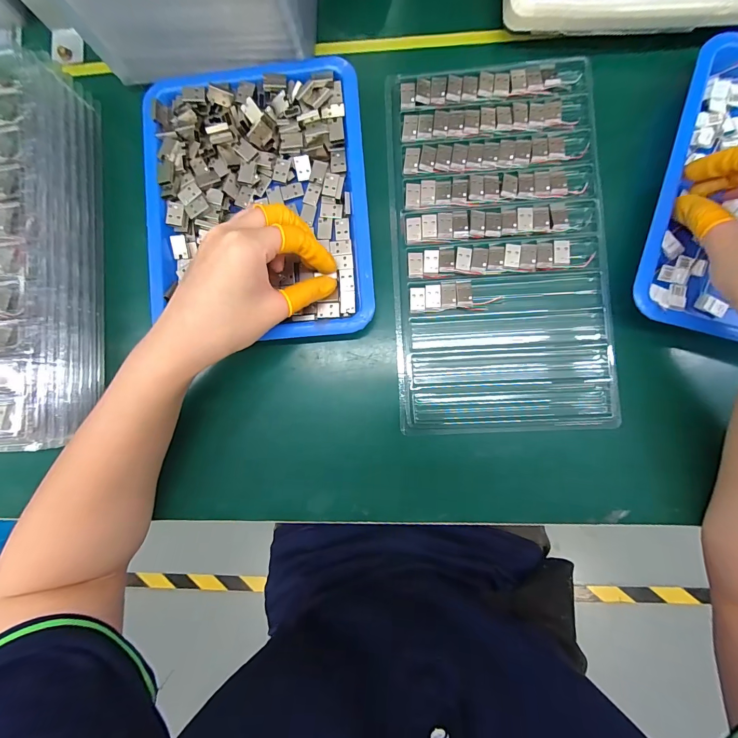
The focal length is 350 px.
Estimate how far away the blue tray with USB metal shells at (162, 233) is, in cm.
28.1
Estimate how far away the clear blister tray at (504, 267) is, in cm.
27.5
